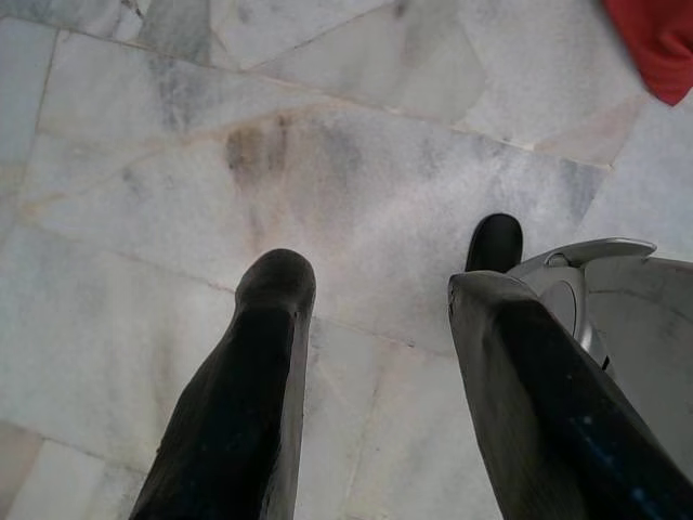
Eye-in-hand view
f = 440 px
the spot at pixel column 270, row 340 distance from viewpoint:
6.6 centimetres
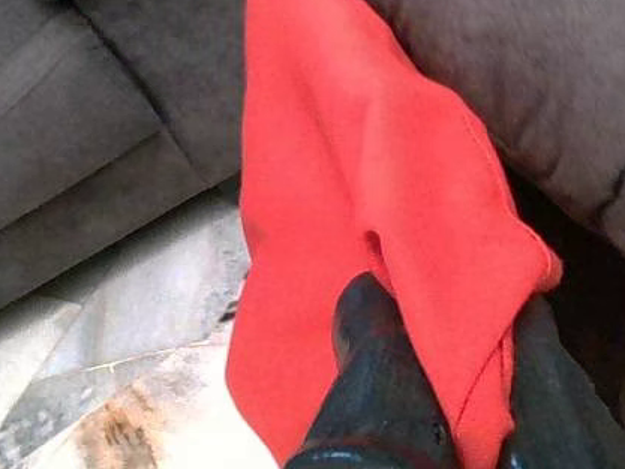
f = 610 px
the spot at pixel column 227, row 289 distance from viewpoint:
95.0 centimetres
